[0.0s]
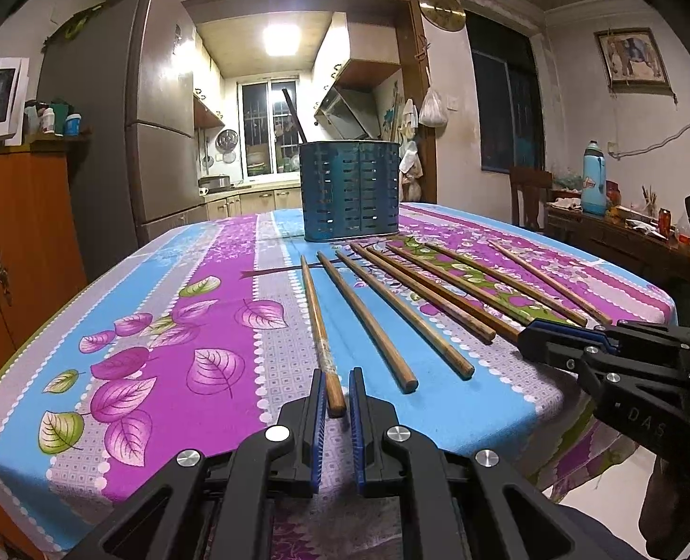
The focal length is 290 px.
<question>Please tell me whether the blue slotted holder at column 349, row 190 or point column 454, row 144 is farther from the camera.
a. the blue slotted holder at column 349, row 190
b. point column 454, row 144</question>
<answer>b. point column 454, row 144</answer>
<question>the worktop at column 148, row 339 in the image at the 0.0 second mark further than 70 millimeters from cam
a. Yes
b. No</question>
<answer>a. Yes</answer>
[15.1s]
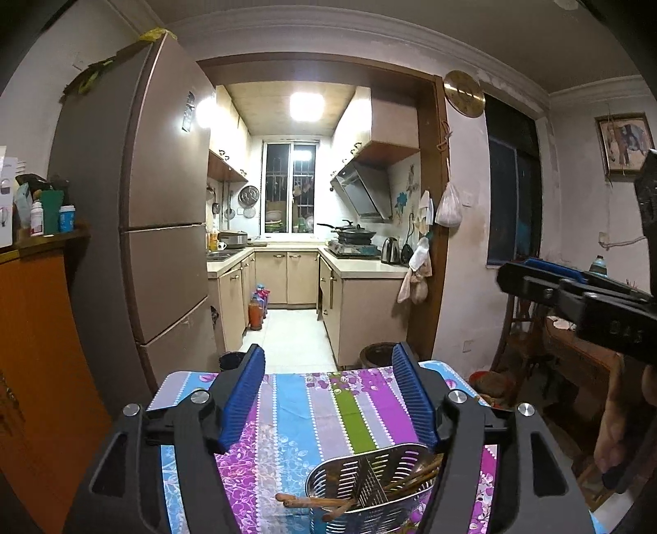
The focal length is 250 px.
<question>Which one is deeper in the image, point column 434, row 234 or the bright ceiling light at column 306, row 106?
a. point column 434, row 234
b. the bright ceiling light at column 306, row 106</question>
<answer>b. the bright ceiling light at column 306, row 106</answer>
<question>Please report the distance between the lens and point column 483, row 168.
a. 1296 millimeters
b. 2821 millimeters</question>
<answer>a. 1296 millimeters</answer>
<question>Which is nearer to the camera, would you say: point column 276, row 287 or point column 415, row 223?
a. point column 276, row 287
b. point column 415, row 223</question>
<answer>b. point column 415, row 223</answer>
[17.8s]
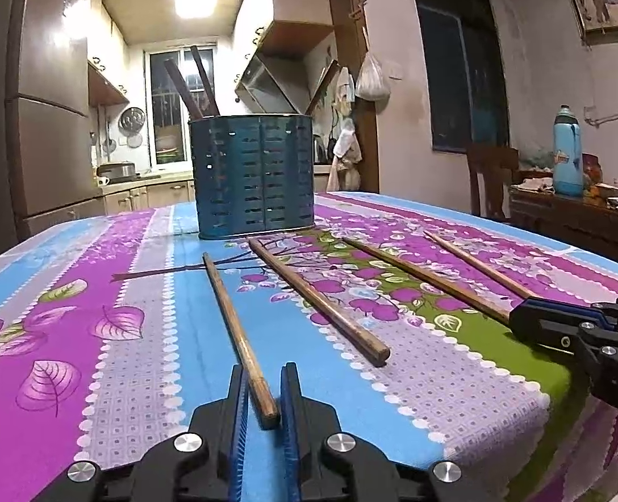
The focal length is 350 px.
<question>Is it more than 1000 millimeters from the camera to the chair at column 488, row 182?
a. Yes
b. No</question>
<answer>a. Yes</answer>
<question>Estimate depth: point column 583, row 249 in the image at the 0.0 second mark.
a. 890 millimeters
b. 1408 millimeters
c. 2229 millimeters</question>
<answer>a. 890 millimeters</answer>
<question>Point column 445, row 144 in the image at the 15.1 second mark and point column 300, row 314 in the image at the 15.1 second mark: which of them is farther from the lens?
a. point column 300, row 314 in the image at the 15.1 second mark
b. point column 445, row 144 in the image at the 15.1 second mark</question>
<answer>a. point column 300, row 314 in the image at the 15.1 second mark</answer>
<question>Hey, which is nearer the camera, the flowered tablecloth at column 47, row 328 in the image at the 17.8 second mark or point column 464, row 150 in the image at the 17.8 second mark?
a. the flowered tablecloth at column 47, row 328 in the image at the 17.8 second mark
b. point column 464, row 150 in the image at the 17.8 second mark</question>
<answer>a. the flowered tablecloth at column 47, row 328 in the image at the 17.8 second mark</answer>
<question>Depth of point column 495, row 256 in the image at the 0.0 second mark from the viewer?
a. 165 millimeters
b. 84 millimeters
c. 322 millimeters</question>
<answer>c. 322 millimeters</answer>
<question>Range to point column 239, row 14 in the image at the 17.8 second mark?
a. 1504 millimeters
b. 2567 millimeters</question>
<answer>b. 2567 millimeters</answer>
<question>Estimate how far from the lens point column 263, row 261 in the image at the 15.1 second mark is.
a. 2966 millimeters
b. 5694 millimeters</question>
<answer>a. 2966 millimeters</answer>
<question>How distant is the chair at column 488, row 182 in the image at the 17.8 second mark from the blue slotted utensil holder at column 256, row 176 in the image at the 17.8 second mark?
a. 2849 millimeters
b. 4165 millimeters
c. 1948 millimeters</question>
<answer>c. 1948 millimeters</answer>
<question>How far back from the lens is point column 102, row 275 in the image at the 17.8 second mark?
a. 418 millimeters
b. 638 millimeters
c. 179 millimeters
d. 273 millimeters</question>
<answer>d. 273 millimeters</answer>
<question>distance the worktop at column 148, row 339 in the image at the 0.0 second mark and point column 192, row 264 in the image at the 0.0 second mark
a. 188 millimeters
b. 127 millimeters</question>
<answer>a. 188 millimeters</answer>
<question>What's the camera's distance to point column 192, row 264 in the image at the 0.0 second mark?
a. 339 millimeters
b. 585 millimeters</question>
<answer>a. 339 millimeters</answer>
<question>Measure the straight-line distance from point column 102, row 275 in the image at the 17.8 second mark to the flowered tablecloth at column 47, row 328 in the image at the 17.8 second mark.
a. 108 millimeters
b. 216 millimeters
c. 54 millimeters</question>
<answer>a. 108 millimeters</answer>
